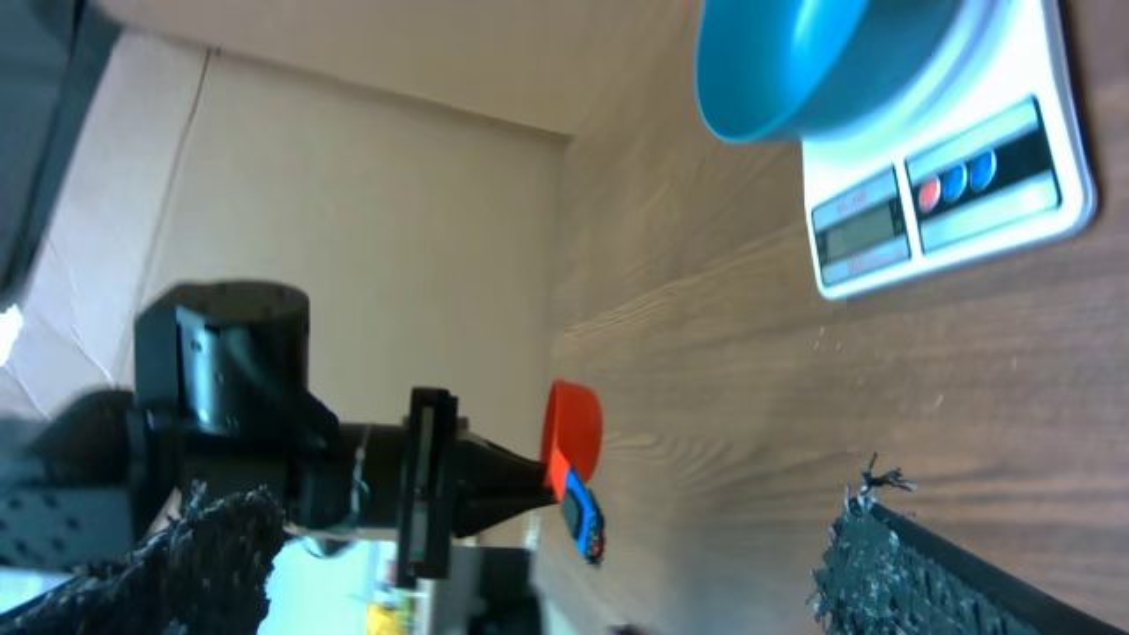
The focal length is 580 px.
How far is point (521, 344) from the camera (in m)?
1.05
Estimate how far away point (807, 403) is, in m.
0.39
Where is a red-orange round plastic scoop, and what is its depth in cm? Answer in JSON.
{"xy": [574, 415], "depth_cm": 31.5}
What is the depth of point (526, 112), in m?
0.99
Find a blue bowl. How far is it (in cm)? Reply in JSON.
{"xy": [805, 60], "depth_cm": 36.9}
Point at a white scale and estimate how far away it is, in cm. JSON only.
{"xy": [949, 182], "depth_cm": 28.4}
